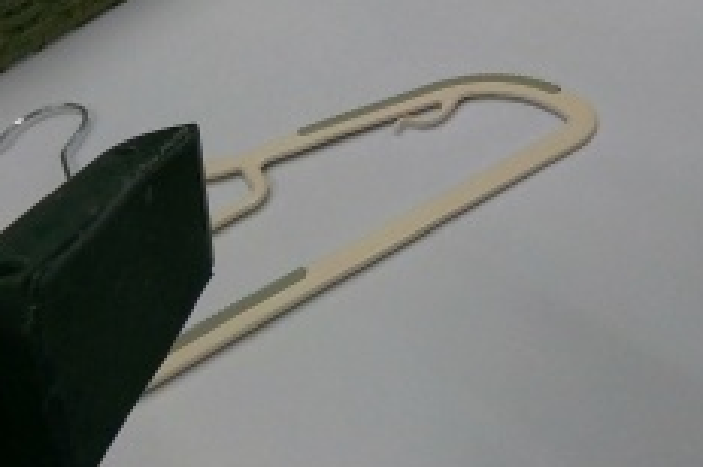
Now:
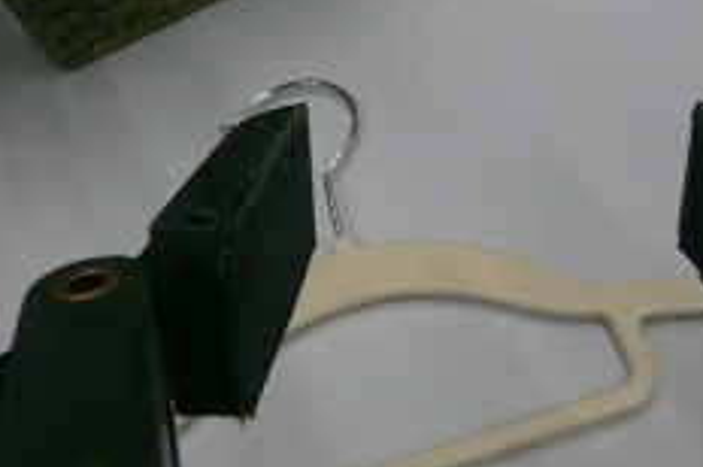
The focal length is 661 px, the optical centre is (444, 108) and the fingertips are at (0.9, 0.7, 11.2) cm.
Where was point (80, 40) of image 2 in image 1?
out of view
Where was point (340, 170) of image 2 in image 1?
[75, 148]
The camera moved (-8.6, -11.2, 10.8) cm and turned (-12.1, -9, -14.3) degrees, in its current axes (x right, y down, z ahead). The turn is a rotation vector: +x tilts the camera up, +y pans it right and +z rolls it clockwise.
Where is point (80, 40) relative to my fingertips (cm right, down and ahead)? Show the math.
Same point in image 1: out of view, so can't triangulate
Estimated depth ≈ 28.0 cm
Right of the camera = (x − centre x) × depth ÷ focal length = (80 − 444) × 28.0 ÷ 661 = -15.4 cm
Down from the camera = (y − centre y) × depth ÷ focal length = (40 − 108) × 28.0 ÷ 661 = -2.9 cm
From the fingertips = (right, down, depth) − fingertips = (-15.4, -2.9, 28.0) − (0.9, 0.7, 11.2) = (-16.3, -3.6, 16.8) cm
Between the fingers? no
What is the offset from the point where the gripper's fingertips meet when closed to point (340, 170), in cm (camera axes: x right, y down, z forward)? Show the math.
Same point in image 1: (75, 148)
Lens distortion: small
Corrected for the turn = (75, 148) rotated by (12.1, 9, 14.3) degrees = (212, -65)
Parallax in y = -65 − 170 = -235 px
Pixels from centre = -65 − 108 = -173 px
Depth = (focal length × move down − pixels from centre × move ahead) ÷ parallax = (661 × (-11.2) − (-173) × 10.8) ÷ (-235) = (-7403.2 − (-1868.4)) ÷ (-235) = -5534.8 ÷ (-235) = 23.6 cm
Right of the camera = (x − centre x) × depth ÷ focal length = (340 − 444) × 23.6 ÷ 661 = -3.7 cm
Down from the camera = (y − centre y) × depth ÷ focal length = (170 − 108) × 23.6 ÷ 661 = 2.2 cm
From the fingertips = (right, down, depth) − fingertips = (-3.7, 2.2, 23.6) − (0.9, 0.7, 11.2) = (-4.6, 1.5, 12.4) cm
Between the fingers? no
